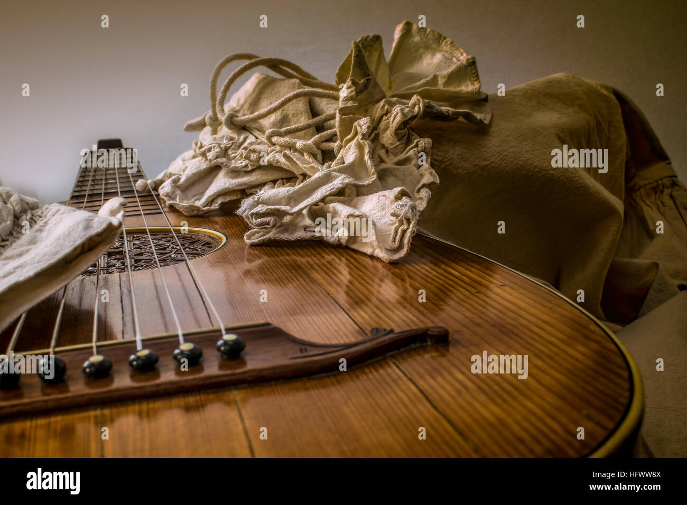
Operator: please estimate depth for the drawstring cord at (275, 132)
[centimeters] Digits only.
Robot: 45.4
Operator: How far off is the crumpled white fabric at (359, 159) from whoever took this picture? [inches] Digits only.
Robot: 16.1
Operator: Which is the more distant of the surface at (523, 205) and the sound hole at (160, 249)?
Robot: surface at (523, 205)
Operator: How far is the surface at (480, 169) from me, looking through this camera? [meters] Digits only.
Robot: 0.458
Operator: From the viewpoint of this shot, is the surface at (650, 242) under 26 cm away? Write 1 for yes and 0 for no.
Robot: 0
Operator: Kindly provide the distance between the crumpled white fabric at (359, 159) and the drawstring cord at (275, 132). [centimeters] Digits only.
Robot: 7.3
